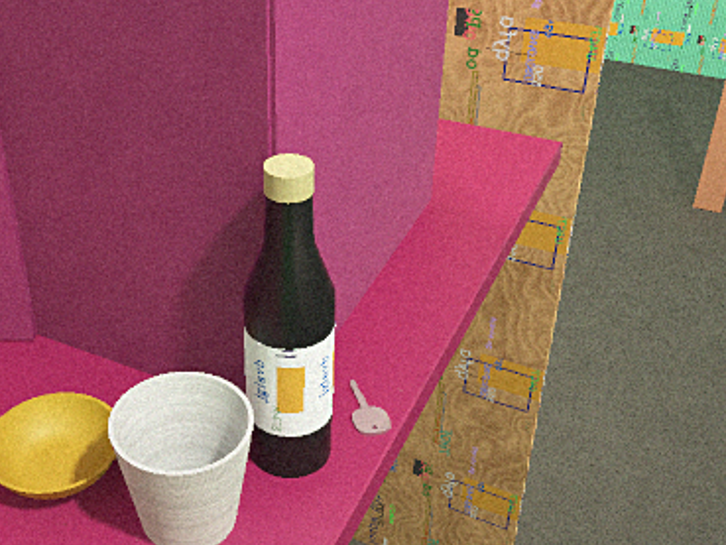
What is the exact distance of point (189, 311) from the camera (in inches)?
27.08

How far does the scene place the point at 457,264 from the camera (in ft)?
2.92

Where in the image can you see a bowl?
[50, 445]

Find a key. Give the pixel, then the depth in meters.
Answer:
(368,416), 0.716 meters

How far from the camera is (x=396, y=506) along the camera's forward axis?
1705mm

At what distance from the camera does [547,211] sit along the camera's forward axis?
1.28 meters

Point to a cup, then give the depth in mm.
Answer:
(183, 439), 639 mm

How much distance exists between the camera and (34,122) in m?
0.65

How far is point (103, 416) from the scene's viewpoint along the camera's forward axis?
672mm

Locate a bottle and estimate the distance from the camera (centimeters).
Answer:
(290, 329), 59.0 centimeters

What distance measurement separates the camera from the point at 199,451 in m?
0.64

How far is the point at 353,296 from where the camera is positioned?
0.82 meters

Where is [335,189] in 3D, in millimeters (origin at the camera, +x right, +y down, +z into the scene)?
(-21, -62, 707)
